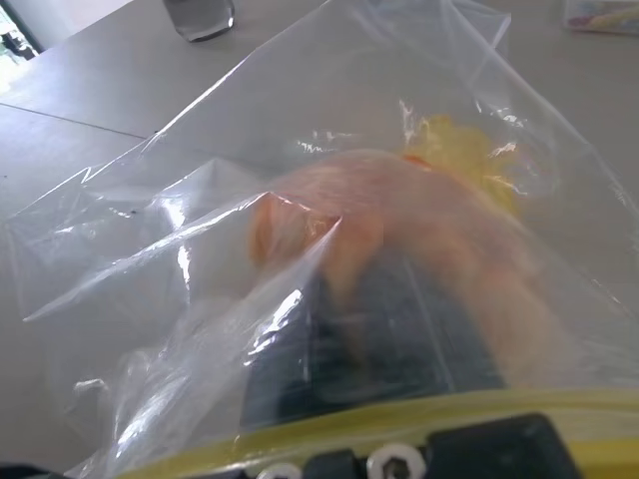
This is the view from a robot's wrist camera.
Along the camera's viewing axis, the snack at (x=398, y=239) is 0.163 metres out.
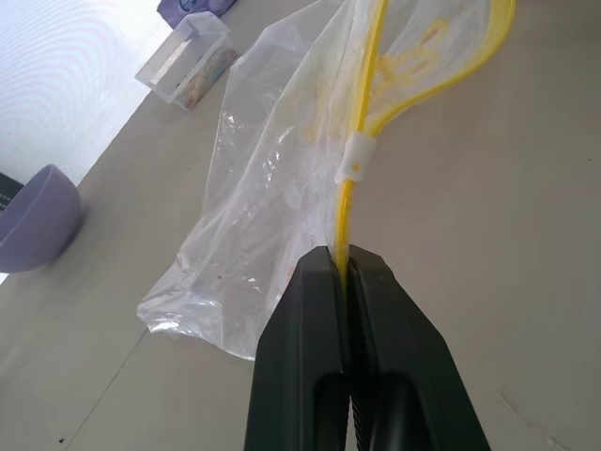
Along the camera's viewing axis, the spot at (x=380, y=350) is 0.062 metres out.
